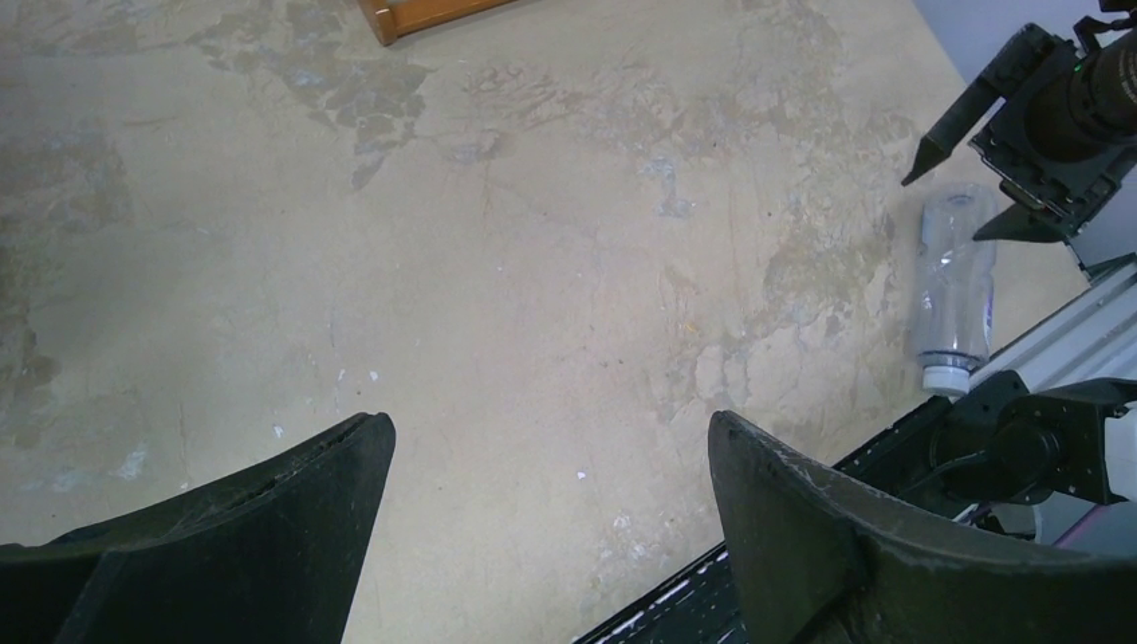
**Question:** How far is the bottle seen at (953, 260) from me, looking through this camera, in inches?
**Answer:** Roughly 20.6 in from the viewpoint.

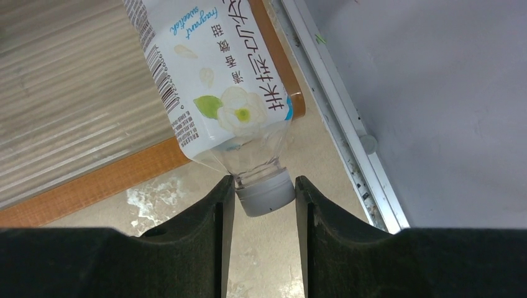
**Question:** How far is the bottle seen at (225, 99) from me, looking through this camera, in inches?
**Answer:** Roughly 4.7 in from the viewpoint.

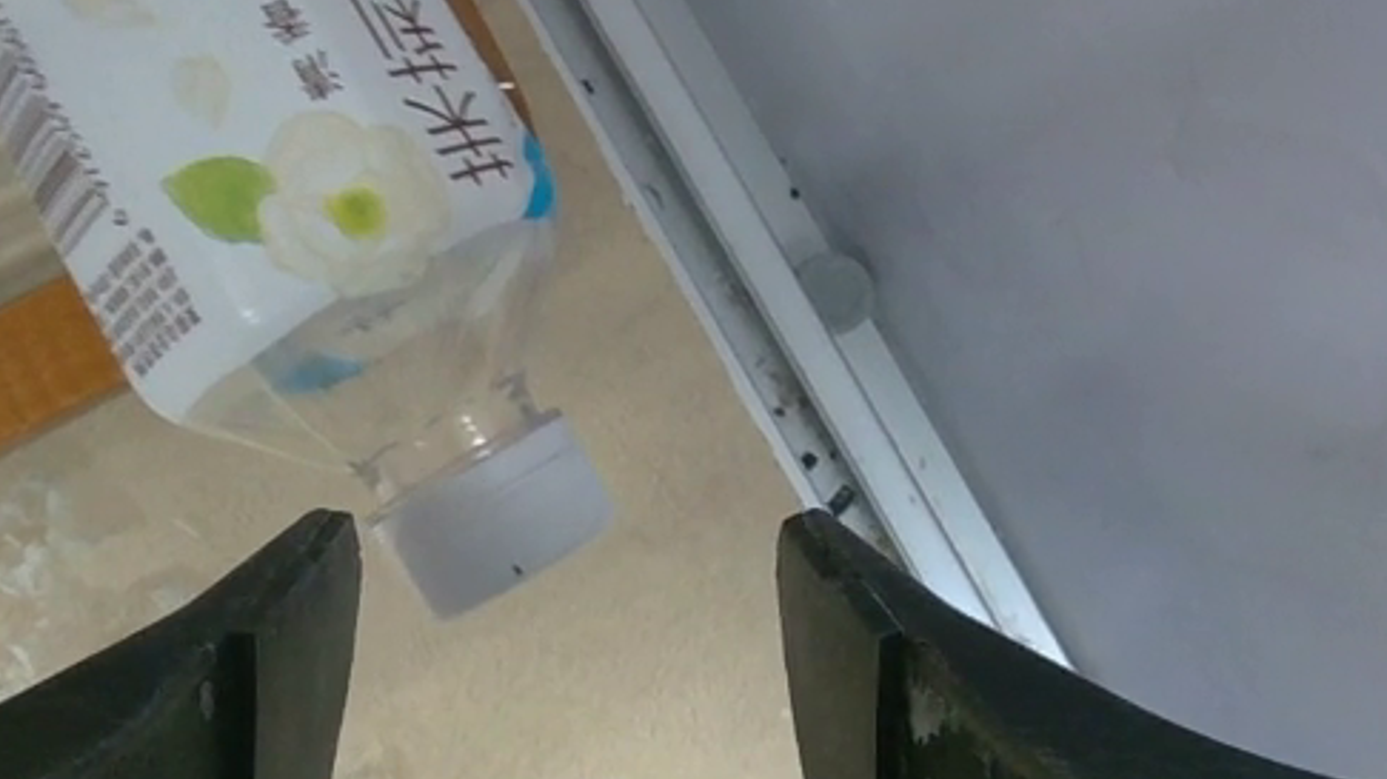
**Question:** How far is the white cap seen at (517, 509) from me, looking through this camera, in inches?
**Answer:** Roughly 6.2 in from the viewpoint.

